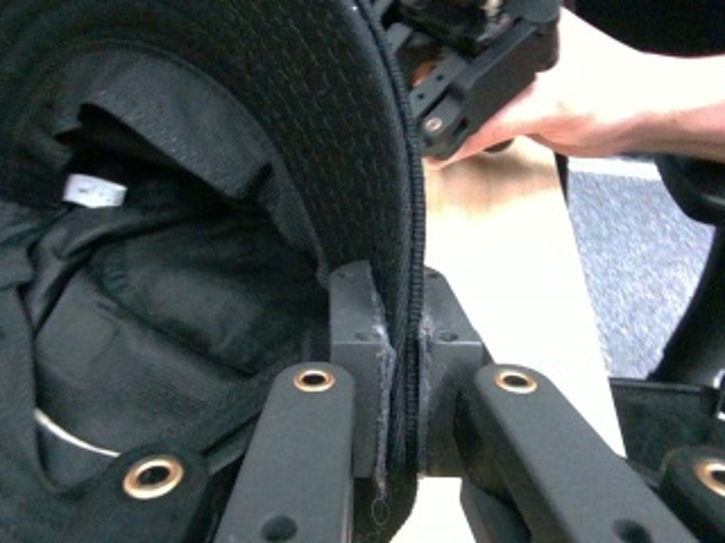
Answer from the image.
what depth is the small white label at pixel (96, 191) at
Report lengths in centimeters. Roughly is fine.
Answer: about 27 centimeters
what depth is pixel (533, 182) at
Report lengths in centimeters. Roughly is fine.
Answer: about 31 centimeters
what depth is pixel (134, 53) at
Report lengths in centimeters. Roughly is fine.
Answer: about 21 centimeters
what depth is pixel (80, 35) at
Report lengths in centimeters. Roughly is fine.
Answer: about 21 centimeters
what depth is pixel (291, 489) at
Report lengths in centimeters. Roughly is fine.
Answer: about 5 centimeters
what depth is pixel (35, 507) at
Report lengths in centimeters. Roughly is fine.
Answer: about 19 centimeters
